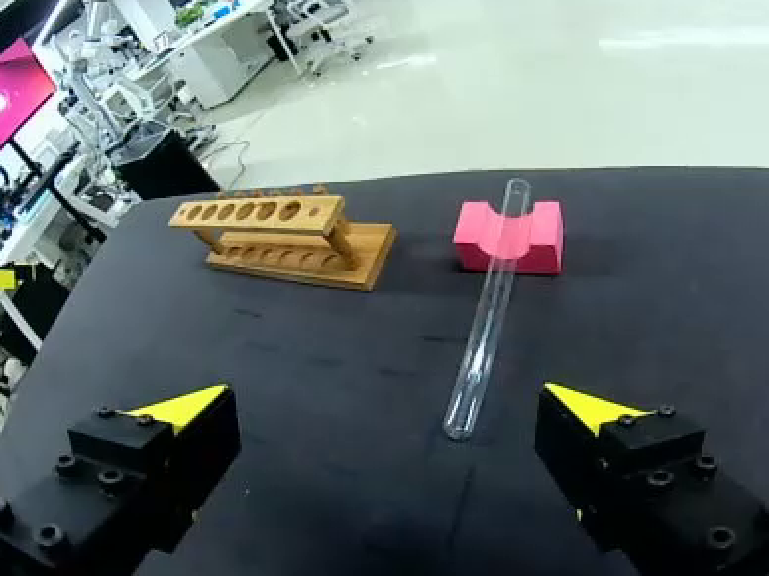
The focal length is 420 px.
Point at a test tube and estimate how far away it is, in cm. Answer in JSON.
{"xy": [488, 319], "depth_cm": 29.7}
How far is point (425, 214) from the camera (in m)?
0.399
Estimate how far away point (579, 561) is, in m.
0.170
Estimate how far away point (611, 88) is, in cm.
171.0
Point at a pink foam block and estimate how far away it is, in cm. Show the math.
Pixel: (532, 240)
Endpoints: (452, 238), (561, 238)
Size in the image = 561 − 452 = 109 px
Physical size ≈ 8.2 cm
Depth = focal length × physical size / size in the image = 420 × 8.2 / 109 = 31.6 cm
